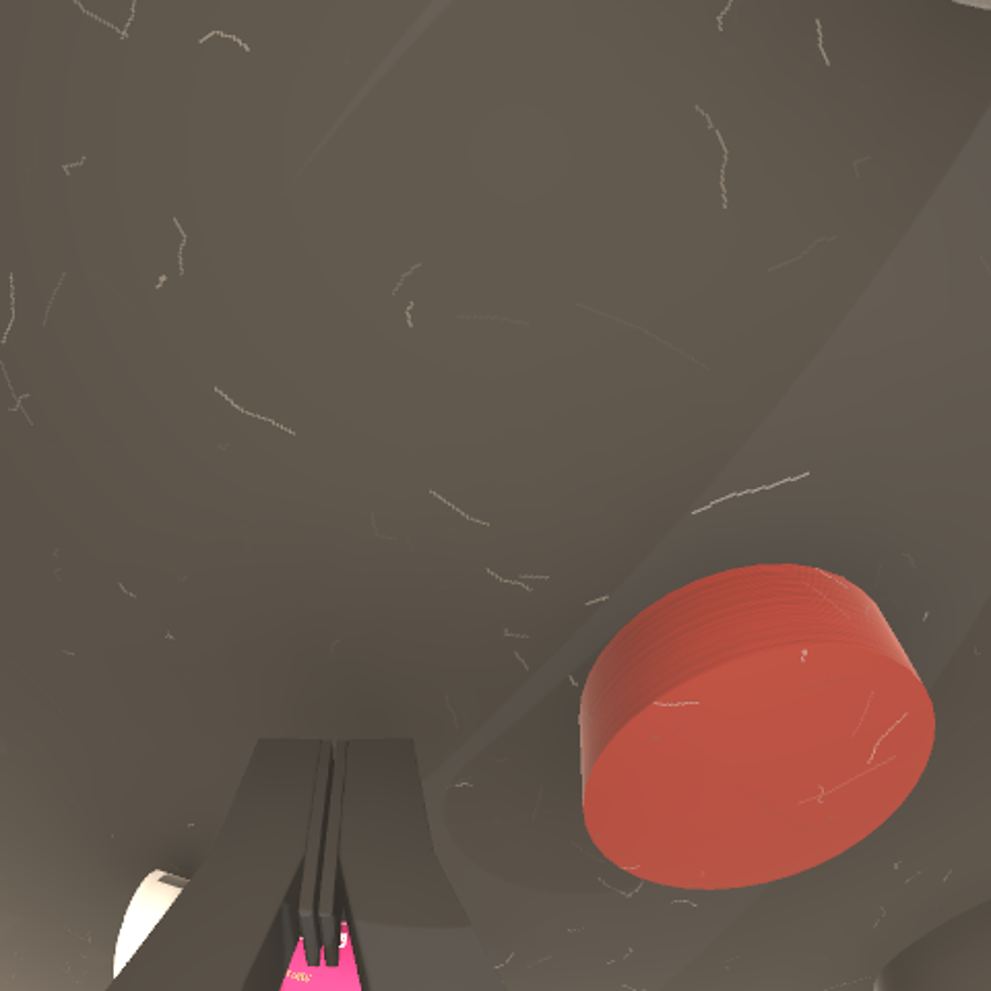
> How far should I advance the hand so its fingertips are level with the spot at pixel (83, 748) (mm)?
around 25 millimeters
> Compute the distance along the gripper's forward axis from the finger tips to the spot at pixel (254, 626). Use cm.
around 0.9 centimeters
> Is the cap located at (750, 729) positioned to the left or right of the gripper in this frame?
right
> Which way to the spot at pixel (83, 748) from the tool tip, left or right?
left
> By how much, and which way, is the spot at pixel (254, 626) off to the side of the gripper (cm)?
1.3 centimeters to the left
